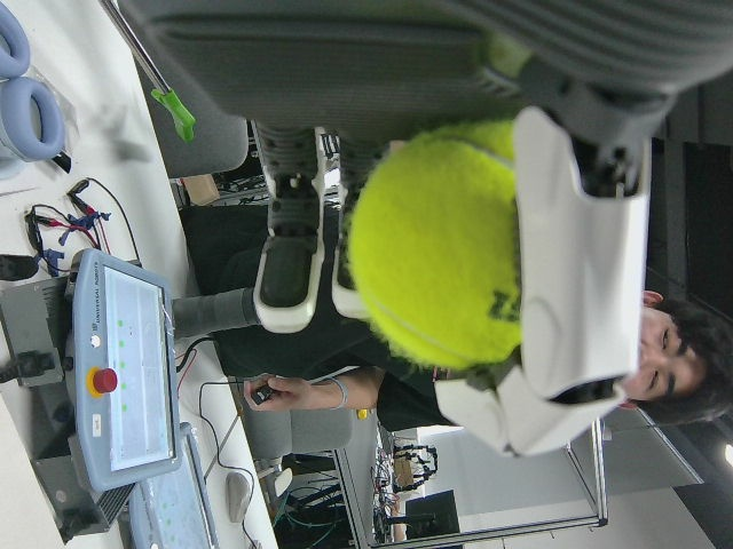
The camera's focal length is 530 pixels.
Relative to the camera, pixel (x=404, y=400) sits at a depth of 1216 mm.
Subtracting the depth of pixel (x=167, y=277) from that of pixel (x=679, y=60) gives -1036 mm.
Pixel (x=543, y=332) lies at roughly 91 mm from the camera.
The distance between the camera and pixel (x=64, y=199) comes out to 800 mm.
